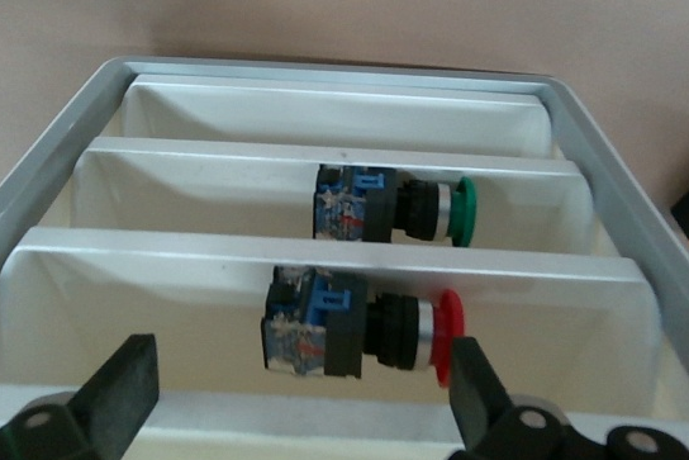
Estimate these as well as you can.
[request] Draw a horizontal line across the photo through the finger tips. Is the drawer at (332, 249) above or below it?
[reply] Above
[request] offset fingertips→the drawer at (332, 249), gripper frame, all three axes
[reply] Right by 0.009 m; up by 0.031 m; forward by 0.035 m
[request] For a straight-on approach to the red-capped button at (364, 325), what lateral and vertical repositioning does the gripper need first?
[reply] Right by 0.021 m; up by 0.004 m
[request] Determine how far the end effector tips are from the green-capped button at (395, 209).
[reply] 0.095 m
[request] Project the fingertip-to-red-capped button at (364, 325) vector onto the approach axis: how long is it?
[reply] 0.024 m
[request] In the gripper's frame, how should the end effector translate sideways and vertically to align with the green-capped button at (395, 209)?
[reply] Right by 0.039 m; up by 0.040 m
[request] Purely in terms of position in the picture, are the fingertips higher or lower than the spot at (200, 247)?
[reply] Lower
